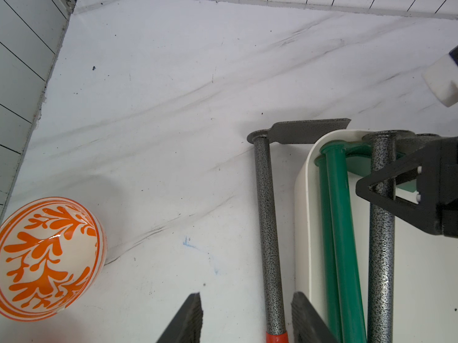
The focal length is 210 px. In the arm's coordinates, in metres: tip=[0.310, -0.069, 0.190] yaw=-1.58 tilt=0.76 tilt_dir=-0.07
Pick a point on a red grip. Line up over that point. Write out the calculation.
Red grip: at (276, 342)
Spot straight below the gripper: (228, 268)
Error right in the image: about 0.054 m
Error up in the image: about -0.072 m
Image right, in the arm's axes = (cos(yaw), sin(yaw)) = (cos(-1.58), sin(-1.58)) = (-0.009, -1.000)
Image up, in the arm's axes = (-sin(yaw), cos(yaw)) = (1.000, -0.009)
Move = error right * image right + error up * image up = 0.054 * (-0.009, -1.000) + (-0.072) * (1.000, -0.009) = (-0.072, -0.053) m
New position = tip + move = (0.310, -0.069) + (-0.072, -0.053) = (0.238, -0.122) m
Distance to move = sqrt((-0.072)^2 + (-0.053)^2) = 0.089 m
Lined up before moving (within 0.02 m)? 0.089 >= 0.02, so no
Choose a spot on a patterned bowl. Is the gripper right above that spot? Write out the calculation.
Patterned bowl: at (45, 257)
Spot straight below the gripper: (228, 268)
Error right in the image: about -0.216 m
Error up in the image: about 0.013 m
Image right, in the arm's axes = (cos(yaw), sin(yaw)) = (cos(-1.58), sin(-1.58)) = (-0.009, -1.000)
Image up, in the arm's axes = (-sin(yaw), cos(yaw)) = (1.000, -0.009)
Move = error right * image right + error up * image up = -0.216 * (-0.009, -1.000) + 0.013 * (1.000, -0.009) = (0.015, 0.216) m
New position = tip + move = (0.310, -0.069) + (0.015, 0.216) = (0.325, 0.147) m
Distance to move = sqrt(0.015^2 + 0.216^2) = 0.217 m
Lined up (within 0.02 m)? 0.217 >= 0.02, so no
